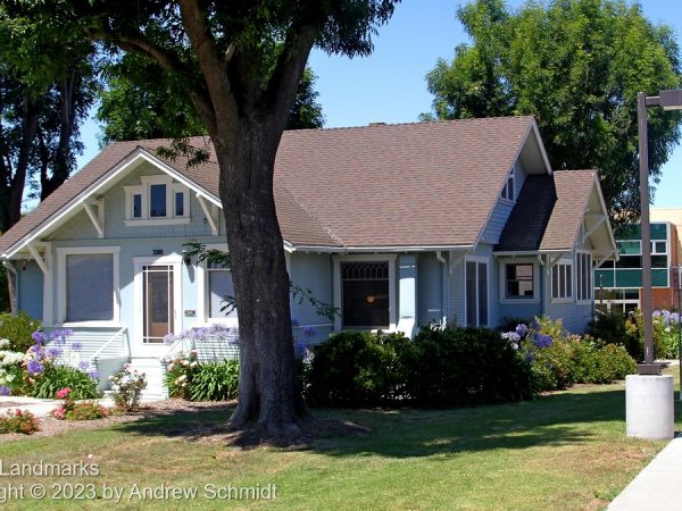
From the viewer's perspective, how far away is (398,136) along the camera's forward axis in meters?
26.7

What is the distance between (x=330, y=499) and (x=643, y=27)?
2905 centimetres

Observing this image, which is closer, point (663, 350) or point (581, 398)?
point (581, 398)

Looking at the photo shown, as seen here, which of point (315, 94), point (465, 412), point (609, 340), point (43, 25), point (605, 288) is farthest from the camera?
point (605, 288)

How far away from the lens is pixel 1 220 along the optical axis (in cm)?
3565

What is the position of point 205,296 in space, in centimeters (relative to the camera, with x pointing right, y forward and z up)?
(-308, 2146, -94)

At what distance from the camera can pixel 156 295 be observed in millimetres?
22113

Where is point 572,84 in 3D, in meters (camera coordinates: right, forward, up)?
(7.99, 32.07, 5.91)

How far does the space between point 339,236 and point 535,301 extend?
5.74 meters

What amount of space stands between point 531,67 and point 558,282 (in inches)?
396

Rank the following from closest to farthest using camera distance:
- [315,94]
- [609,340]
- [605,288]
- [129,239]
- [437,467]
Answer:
[437,467] < [129,239] < [609,340] < [315,94] < [605,288]

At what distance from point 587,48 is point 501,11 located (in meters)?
3.80

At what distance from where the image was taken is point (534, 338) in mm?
20357

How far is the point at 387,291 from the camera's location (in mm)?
22317

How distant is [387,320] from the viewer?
22.3 meters

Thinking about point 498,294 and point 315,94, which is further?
point 315,94

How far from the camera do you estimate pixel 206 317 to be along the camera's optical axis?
2137 cm

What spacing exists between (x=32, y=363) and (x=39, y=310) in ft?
18.0

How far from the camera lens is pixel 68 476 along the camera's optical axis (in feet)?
35.5

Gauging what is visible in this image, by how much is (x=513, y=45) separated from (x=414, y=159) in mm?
10290

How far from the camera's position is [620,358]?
76.9ft

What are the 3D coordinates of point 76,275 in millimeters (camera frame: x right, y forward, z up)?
(-6349, 22864, -479)
